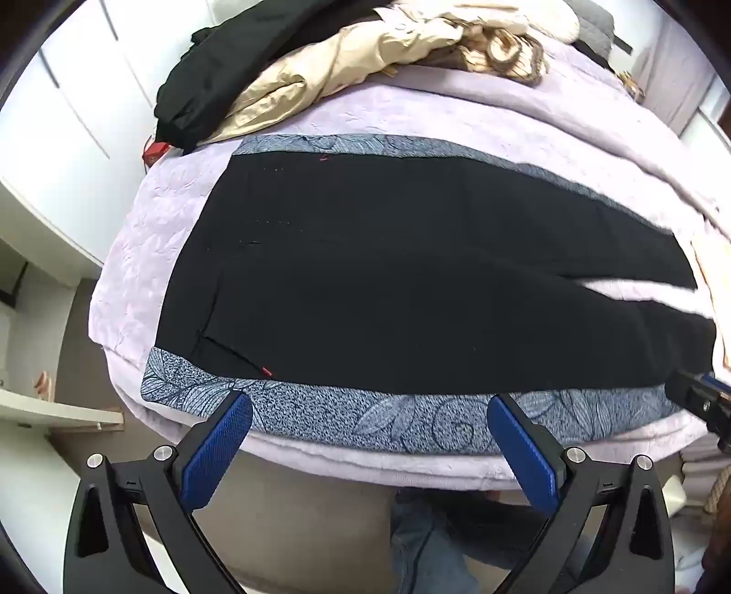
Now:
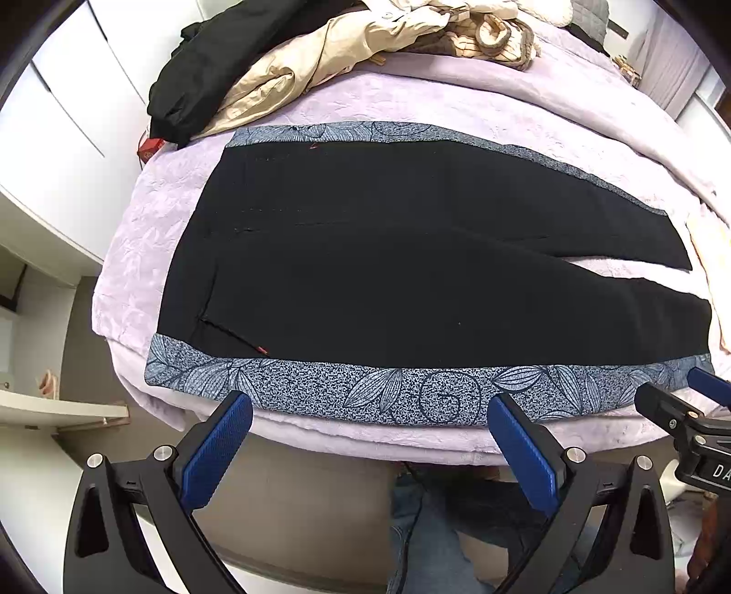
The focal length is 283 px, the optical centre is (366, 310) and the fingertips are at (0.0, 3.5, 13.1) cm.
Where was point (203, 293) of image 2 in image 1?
[205, 307]
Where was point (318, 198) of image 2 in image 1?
[328, 213]
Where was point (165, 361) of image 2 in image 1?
[162, 377]
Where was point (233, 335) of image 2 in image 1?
[236, 353]
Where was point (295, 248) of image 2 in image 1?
[303, 264]
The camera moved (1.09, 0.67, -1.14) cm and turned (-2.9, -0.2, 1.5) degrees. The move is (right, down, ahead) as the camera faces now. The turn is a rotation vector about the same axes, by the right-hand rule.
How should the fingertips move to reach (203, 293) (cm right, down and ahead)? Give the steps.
In image 1: (205, 307)
Lens distortion: too large to triangulate
Depth ≈ 25.2 cm
Right of the camera ≈ -16.5 cm
Down from the camera ≈ -1.8 cm
Offset = (right, down, depth) - fingertips = (-16.5, -1.8, 25.2) - (0.0, 3.5, 13.1) = (-16.5, -5.3, 12.1) cm
Would closing now pinch that exact spot? no
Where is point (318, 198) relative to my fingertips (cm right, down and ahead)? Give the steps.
In image 1: (328, 213)
Lens distortion: small
Corrected for the turn = (328, 213) rotated by (2.9, 0.2, -1.5) degrees = (326, 198)
Disparity in x = 326 - 318 = 8 px, too small to triangulate
Depth ≈ 29.0 cm
Right of the camera ≈ -5.3 cm
Down from the camera ≈ -12.3 cm
Offset = (right, down, depth) - fingertips = (-5.3, -12.3, 29.0) - (0.0, 3.5, 13.1) = (-5.3, -15.8, 15.9) cm
Would closing now pinch that exact spot? no
